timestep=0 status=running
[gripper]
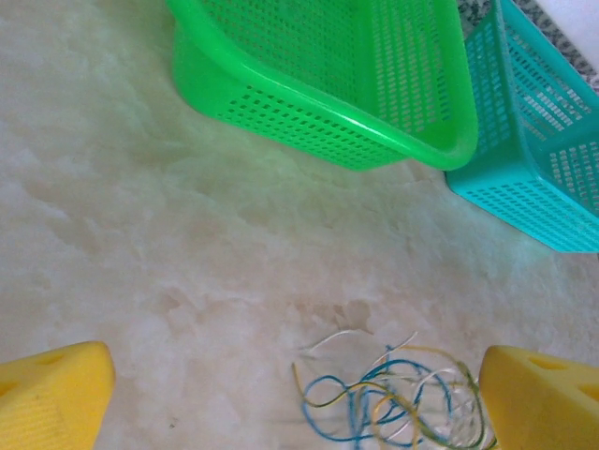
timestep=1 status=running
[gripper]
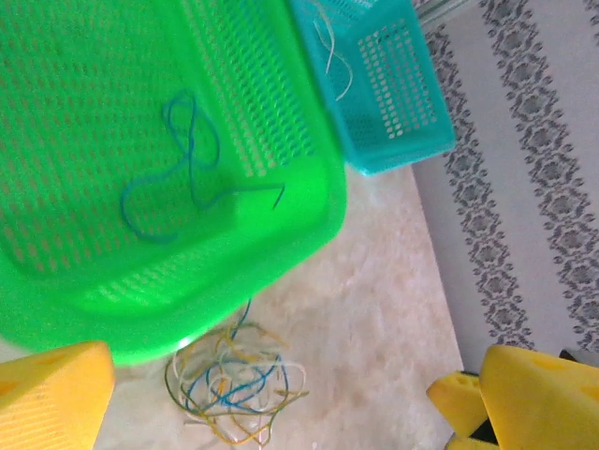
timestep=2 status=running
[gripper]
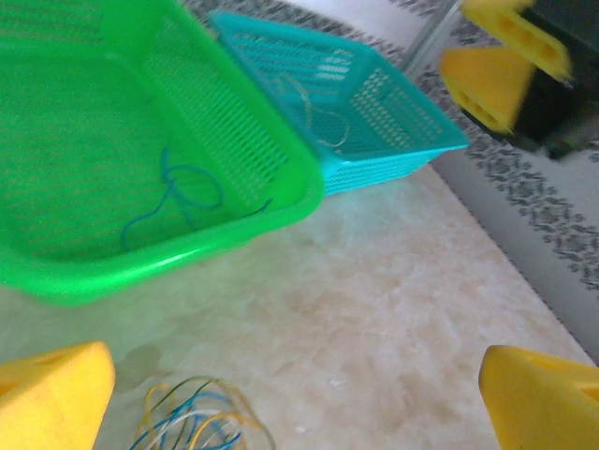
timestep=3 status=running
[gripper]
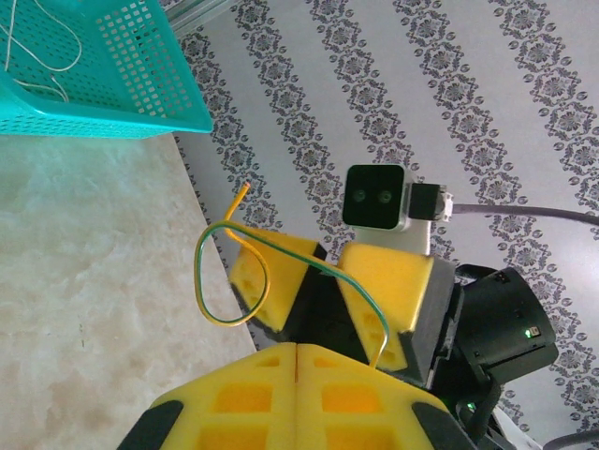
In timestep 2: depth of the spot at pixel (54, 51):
15.9 inches
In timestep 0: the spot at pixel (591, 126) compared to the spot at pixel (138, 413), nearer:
The spot at pixel (138, 413)
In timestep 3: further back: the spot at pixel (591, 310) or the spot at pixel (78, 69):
The spot at pixel (591, 310)
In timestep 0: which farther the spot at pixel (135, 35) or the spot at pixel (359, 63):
The spot at pixel (359, 63)
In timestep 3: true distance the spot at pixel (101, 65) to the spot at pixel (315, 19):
14.9 inches
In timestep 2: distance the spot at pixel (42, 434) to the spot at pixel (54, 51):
18.2 inches
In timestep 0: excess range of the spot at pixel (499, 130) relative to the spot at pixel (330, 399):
4.0 inches
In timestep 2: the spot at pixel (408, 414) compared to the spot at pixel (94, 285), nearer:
The spot at pixel (94, 285)
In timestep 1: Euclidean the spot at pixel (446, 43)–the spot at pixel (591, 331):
22.6 inches
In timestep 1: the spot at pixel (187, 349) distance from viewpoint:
10.6 inches
